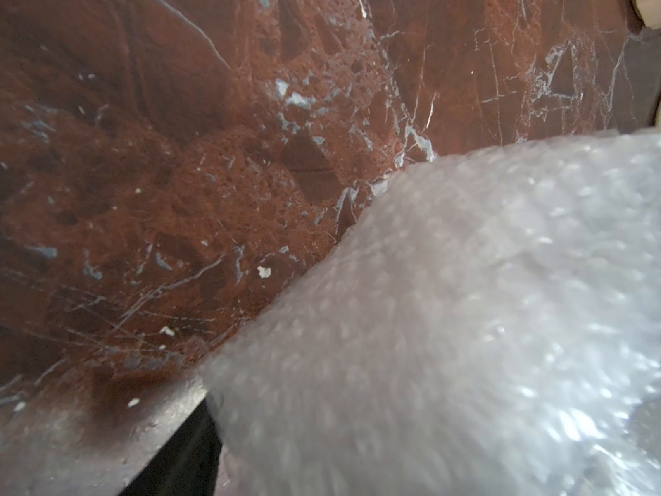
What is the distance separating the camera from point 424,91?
0.529 feet

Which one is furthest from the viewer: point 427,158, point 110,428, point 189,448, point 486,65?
point 486,65

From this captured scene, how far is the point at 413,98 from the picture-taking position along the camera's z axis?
15.7 centimetres

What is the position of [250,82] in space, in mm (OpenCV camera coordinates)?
(-32, -62, 107)

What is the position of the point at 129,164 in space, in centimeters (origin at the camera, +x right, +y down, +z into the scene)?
(-6.8, -2.6, 8.7)

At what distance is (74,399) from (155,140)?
0.085 metres

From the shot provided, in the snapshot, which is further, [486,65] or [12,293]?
[486,65]

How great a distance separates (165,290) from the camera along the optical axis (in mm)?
97

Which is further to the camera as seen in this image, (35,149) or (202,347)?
(202,347)

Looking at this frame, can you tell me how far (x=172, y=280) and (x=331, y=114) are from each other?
96mm

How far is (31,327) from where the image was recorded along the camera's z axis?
0.252ft

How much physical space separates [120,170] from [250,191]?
4.5 centimetres

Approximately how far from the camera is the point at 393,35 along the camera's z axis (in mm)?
145

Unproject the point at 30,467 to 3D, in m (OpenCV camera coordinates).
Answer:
(-0.095, 0.065, 0.079)

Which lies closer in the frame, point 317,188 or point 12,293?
point 12,293

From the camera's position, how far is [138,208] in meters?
0.090

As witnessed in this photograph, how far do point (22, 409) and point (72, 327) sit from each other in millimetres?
26

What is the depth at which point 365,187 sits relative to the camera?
0.144 m

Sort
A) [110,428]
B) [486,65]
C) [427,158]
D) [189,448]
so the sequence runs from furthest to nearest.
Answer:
1. [486,65]
2. [427,158]
3. [110,428]
4. [189,448]

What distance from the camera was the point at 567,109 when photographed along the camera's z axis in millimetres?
259

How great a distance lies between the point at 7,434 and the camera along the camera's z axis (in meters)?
0.076

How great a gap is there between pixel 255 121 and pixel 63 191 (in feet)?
0.224

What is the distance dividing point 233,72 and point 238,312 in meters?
0.088
